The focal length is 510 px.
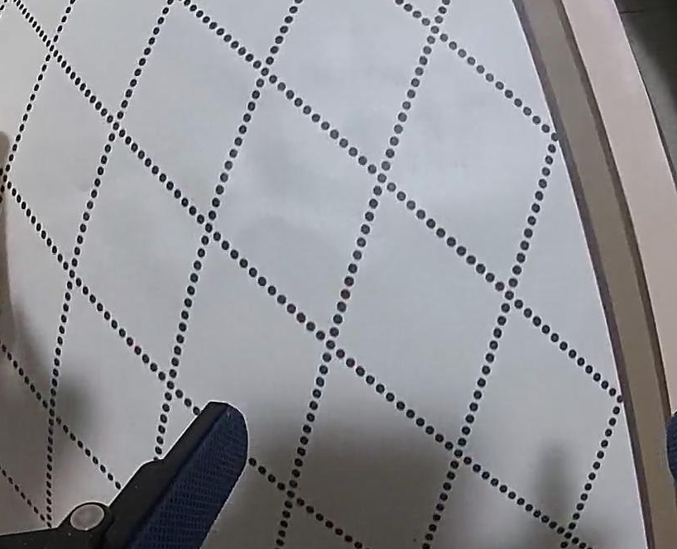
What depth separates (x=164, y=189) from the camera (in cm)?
19.2

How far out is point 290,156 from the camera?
7.32 inches

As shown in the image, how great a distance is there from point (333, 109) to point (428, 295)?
77 mm

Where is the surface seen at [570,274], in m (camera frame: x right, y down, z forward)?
(0.085, 0.000, 0.175)

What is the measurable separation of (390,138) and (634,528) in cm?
19.3

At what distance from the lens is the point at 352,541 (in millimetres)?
186

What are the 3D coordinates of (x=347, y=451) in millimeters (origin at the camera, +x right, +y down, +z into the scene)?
(1, 67, 185)

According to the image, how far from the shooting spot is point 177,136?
0.626 ft

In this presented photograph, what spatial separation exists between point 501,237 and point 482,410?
0.213ft

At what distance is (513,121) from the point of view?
17.7 cm

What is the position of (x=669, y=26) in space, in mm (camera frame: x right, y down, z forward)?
(693, -555, 844)

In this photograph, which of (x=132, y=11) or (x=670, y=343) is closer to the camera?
(x=670, y=343)

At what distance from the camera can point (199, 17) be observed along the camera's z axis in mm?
190

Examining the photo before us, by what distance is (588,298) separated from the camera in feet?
0.573

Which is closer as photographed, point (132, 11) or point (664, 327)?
point (664, 327)

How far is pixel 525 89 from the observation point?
176 mm

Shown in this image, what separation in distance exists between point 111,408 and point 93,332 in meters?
0.032

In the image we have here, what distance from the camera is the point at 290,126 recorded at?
0.186 meters

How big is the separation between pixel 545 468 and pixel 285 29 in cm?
20.1

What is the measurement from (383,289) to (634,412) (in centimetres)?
11.2
